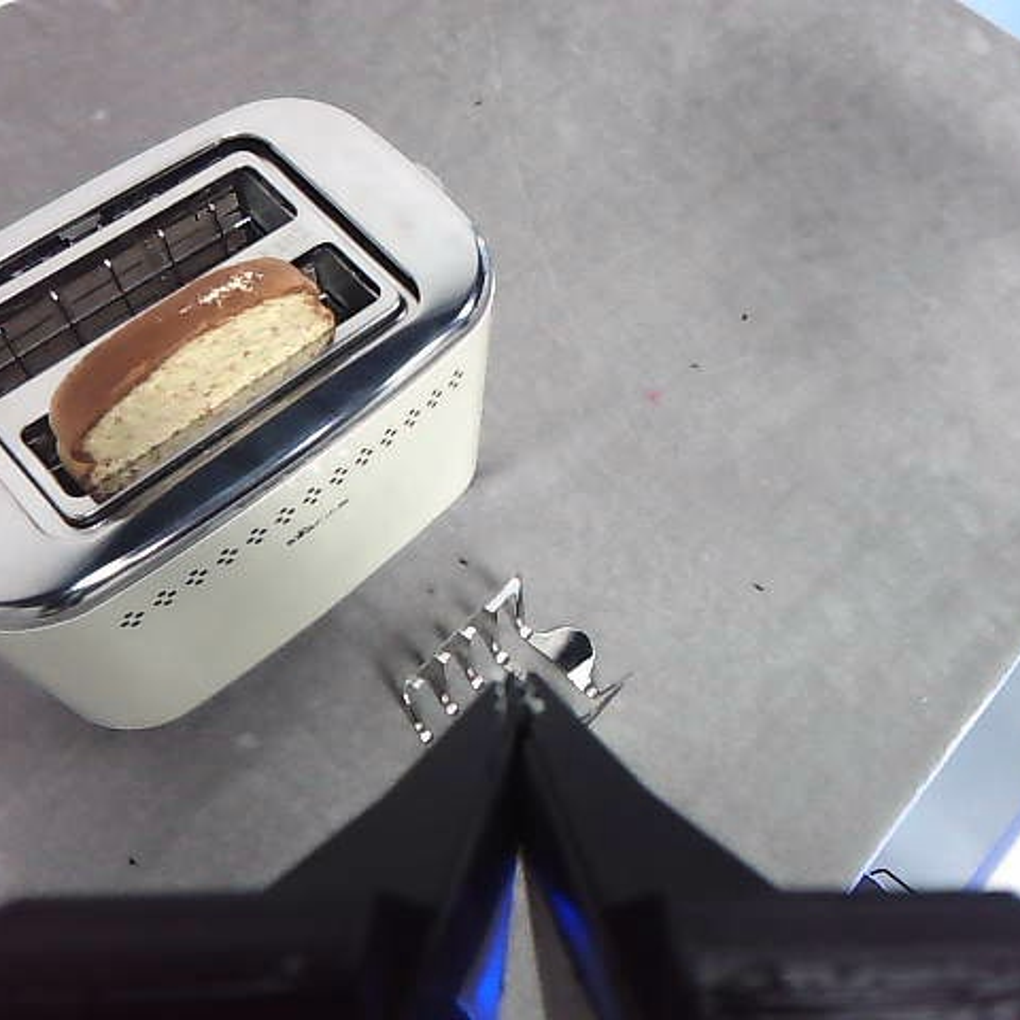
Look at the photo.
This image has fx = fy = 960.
Q: If a report wrongly lists one of the toaster at (134, 600) or the bread at (249, 324) as the larger, which one does it list?
A: the bread
Q: Taking max over x of the image's centre point and the bread at (249, 324), which would be picked, the centre or the object?
A: the centre
Q: Compared with the toaster at (134, 600), is the bread at (249, 324) the object that calls for a wider grip from the robot hand?
A: no
